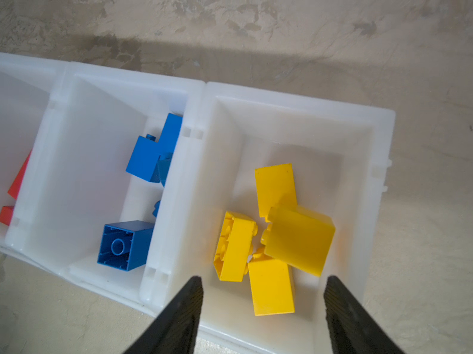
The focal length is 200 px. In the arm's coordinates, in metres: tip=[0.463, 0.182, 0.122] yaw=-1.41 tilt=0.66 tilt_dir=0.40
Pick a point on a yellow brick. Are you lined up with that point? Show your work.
Yellow brick: at (295, 247)
Where the gripper would land if it went straight down: (277, 258)
Gap right in the image ≈ 0.015 m
Gap up in the image ≈ 0.012 m
Image right, in the arm's axes = (cos(yaw), sin(yaw)) = (cos(-1.41), sin(-1.41)) = (0.160, -0.987)
Image up, in the arm's axes = (-sin(yaw), cos(yaw)) = (0.987, 0.160)
Move = gap right × image right + gap up × image up = 0.015 × (0.160, -0.987) + 0.012 × (0.987, 0.160) = (0.014, -0.013) m
Target = tip + move = (0.463, 0.182) + (0.014, -0.013) = (0.477, 0.169) m
Distance to move = √(0.014² + (-0.013)²) = 0.019 m
Lined up (within 0.02 m)? 0.019 < 0.02, so yes
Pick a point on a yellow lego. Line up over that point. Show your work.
Yellow lego: at (234, 249)
Where the gripper would land if it went straight down: (277, 258)
Gap right in the image ≈ -0.036 m
Gap up in the image ≈ 0.006 m
Image right, in the arm's axes = (cos(yaw), sin(yaw)) = (cos(-1.41), sin(-1.41)) = (0.160, -0.987)
Image up, in the arm's axes = (-sin(yaw), cos(yaw)) = (0.987, 0.160)
Move = gap right × image right + gap up × image up = -0.036 × (0.160, -0.987) + 0.006 × (0.987, 0.160) = (0.000, 0.036) m
Target = tip + move = (0.463, 0.182) + (0.000, 0.036) = (0.463, 0.218) m
Distance to move = √(0.000² + 0.036²) = 0.036 m
Already lined up (within 0.02 m)? 0.036 ≥ 0.02, so no
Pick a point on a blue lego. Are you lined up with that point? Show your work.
Blue lego: at (126, 237)
Where the gripper would land if it went straight down: (277, 258)
Gap right in the image ≈ -0.137 m
Gap up in the image ≈ 0.013 m
Image right, in the arm's axes = (cos(yaw), sin(yaw)) = (cos(-1.41), sin(-1.41)) = (0.160, -0.987)
Image up, in the arm's axes = (-sin(yaw), cos(yaw)) = (0.987, 0.160)
Move = gap right × image right + gap up × image up = -0.137 × (0.160, -0.987) + 0.013 × (0.987, 0.160) = (-0.009, 0.137) m
Target = tip + move = (0.463, 0.182) + (-0.009, 0.137) = (0.454, 0.319) m
Distance to move = √((-0.009)² + 0.137²) = 0.137 m
Lined up (within 0.02 m)? 0.137 ≥ 0.02, so no
